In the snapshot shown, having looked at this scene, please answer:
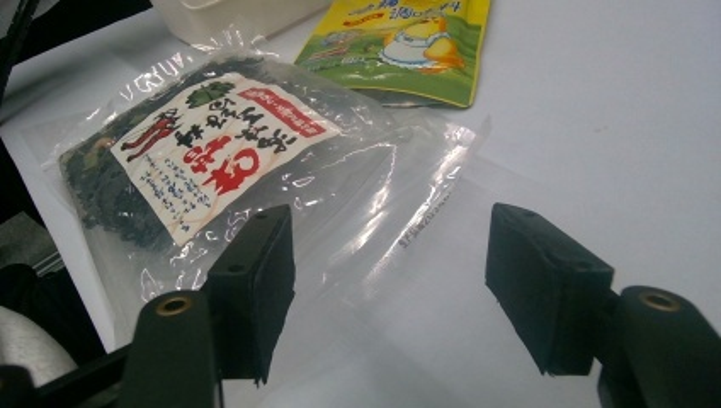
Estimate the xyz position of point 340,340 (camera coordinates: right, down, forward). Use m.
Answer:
(-0.008, 0.056, 0.151)

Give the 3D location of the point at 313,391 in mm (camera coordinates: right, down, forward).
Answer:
(-17, 71, 139)

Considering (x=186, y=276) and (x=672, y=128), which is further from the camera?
(x=672, y=128)

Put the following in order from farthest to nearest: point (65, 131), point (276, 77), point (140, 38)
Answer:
point (140, 38) → point (65, 131) → point (276, 77)

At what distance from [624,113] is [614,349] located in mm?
199

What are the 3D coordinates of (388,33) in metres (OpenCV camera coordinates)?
(0.022, -0.130, 0.280)

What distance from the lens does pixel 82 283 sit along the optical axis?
197mm

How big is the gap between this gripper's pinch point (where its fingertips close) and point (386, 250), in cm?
6.6

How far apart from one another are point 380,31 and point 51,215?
0.868 feet

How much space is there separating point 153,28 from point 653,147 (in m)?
0.51

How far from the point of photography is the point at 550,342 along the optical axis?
73 millimetres

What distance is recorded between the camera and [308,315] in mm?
161

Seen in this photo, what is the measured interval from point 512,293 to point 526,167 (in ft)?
0.42

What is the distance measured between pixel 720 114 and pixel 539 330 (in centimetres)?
20.8

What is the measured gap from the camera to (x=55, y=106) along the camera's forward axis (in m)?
0.34

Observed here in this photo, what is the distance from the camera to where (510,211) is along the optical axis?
0.09 m

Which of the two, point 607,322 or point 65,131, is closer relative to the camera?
point 607,322

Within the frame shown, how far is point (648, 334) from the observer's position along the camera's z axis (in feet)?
0.19

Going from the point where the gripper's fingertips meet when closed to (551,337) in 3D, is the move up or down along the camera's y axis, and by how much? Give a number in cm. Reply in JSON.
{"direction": "down", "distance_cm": 2.0}

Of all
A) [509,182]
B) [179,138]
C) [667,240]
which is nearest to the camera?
[667,240]

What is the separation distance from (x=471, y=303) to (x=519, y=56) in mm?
199

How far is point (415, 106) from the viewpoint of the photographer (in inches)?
9.77

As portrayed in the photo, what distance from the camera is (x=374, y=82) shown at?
244 millimetres

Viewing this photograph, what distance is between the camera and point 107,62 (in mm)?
394

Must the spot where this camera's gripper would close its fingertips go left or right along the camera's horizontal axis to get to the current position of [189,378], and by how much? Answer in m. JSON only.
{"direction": "left", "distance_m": 0.032}

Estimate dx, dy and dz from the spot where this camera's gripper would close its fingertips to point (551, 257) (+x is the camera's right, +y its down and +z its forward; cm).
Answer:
(2.9, 0.4, -4.0)
